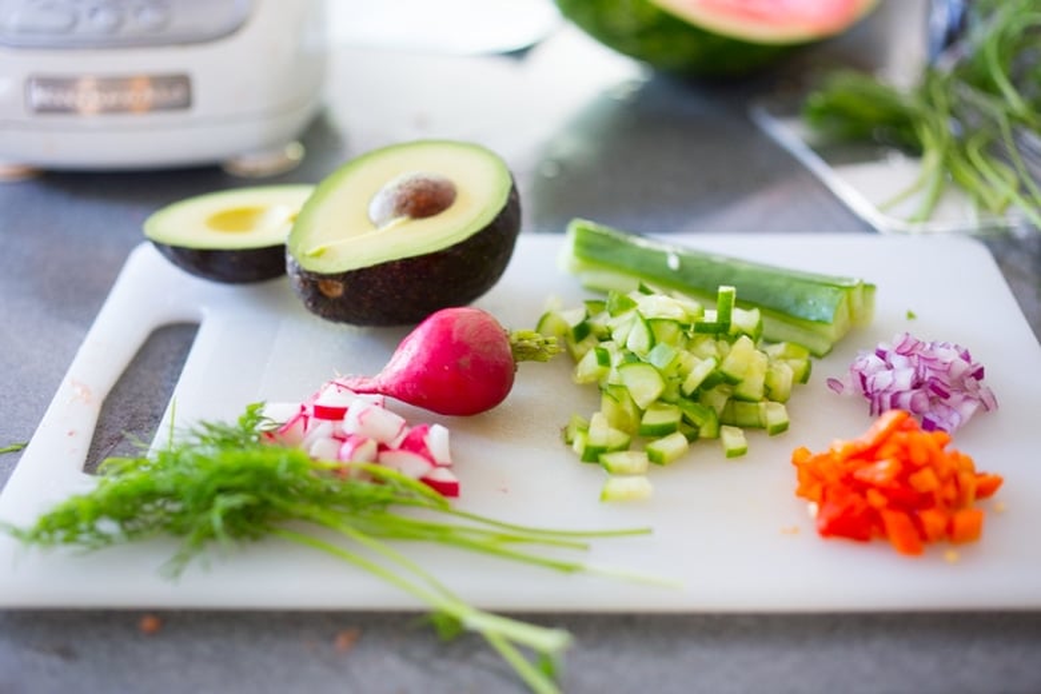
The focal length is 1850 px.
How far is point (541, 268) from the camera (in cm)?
83.7
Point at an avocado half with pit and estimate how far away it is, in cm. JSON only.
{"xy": [403, 234], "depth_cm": 74.1}
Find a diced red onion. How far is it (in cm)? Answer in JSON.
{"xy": [920, 382], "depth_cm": 71.8}
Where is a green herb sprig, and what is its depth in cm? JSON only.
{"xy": [312, 495], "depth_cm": 64.5}
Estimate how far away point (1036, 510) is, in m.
0.67
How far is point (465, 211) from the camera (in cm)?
75.1
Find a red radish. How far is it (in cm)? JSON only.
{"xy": [455, 363], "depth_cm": 70.5}
